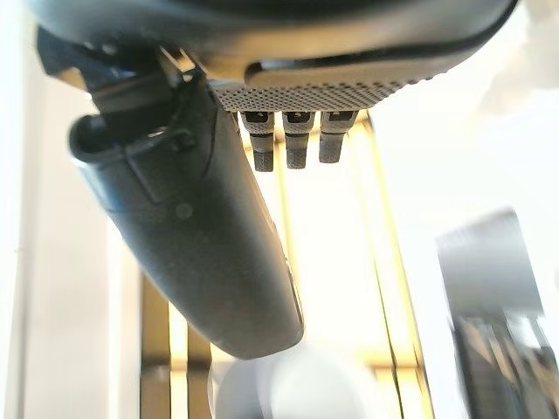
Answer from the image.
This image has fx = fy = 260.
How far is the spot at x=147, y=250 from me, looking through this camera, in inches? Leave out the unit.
2.4
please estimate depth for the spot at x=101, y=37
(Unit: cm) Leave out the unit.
4.5
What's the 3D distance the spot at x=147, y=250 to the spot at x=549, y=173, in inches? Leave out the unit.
7.7
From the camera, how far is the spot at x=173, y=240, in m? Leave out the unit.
0.060
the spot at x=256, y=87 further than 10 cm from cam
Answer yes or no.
No
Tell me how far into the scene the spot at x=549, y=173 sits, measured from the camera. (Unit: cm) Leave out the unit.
14.0
